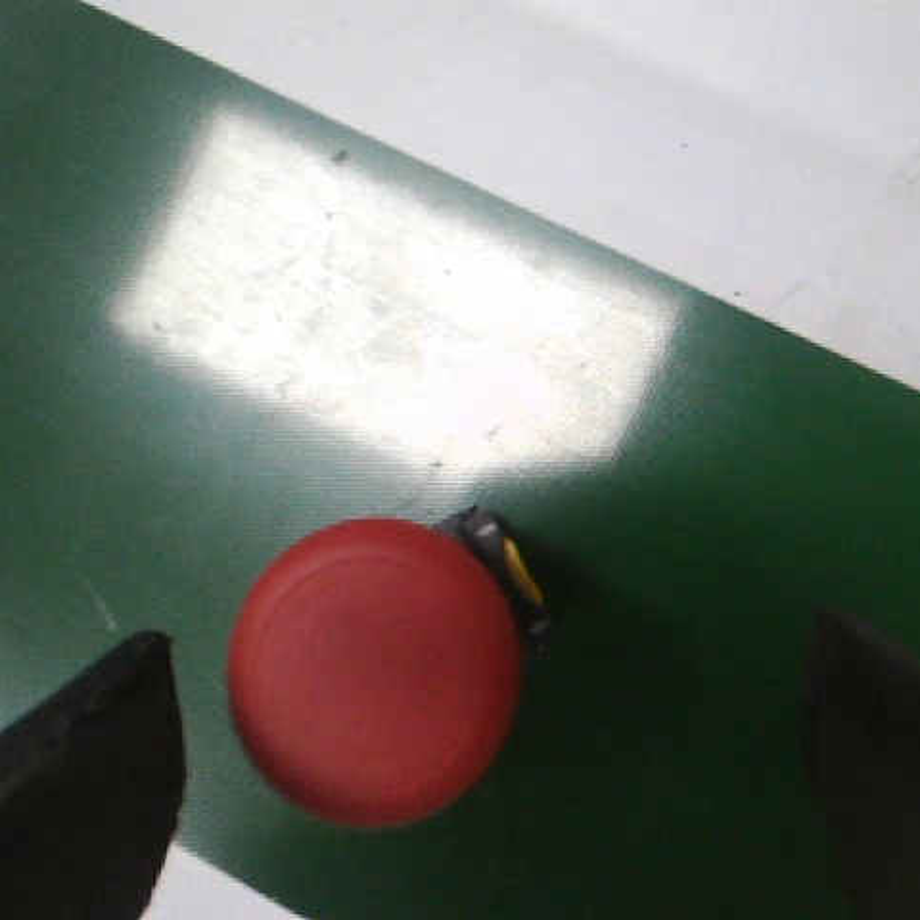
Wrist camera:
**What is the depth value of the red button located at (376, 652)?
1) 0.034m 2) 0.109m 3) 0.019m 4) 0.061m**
2

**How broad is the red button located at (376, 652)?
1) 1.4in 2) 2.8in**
1

